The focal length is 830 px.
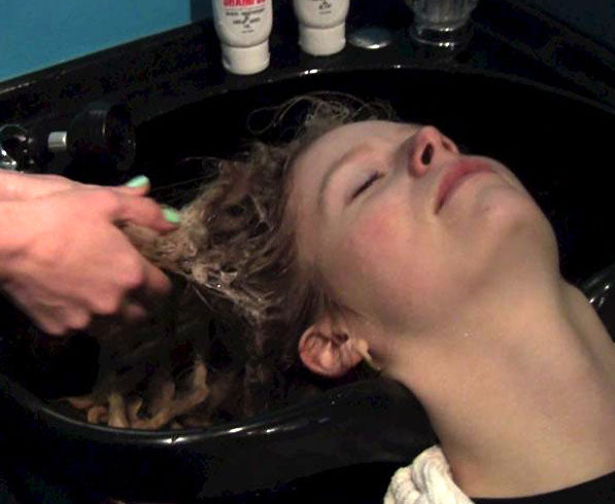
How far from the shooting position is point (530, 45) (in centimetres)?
104

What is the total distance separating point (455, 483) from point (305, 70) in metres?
0.53

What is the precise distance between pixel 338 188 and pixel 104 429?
12.9 inches

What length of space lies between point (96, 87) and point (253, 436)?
1.82ft

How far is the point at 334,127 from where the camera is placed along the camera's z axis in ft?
3.14

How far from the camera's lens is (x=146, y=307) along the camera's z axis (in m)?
0.80

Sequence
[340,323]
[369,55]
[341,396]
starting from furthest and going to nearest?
[369,55], [340,323], [341,396]

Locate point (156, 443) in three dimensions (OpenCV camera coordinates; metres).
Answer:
(-0.11, 0.14, 0.62)

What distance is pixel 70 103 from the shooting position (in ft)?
3.25

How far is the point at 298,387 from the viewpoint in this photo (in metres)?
0.88

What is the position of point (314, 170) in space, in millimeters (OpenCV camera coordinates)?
(8, -85, 868)

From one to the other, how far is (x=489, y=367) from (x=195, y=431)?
0.28m

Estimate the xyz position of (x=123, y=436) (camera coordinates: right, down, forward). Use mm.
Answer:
(-139, 140, 628)

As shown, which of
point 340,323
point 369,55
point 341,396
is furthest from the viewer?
point 369,55

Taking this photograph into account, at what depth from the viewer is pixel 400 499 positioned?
71 cm

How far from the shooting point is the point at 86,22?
995mm

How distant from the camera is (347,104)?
3.47 feet

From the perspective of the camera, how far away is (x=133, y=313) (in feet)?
2.57

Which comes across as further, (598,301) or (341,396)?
(598,301)

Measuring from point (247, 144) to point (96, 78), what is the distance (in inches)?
7.8

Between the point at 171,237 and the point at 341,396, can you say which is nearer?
the point at 341,396

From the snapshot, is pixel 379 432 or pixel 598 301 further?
pixel 598 301

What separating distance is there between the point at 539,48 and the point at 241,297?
1.60ft
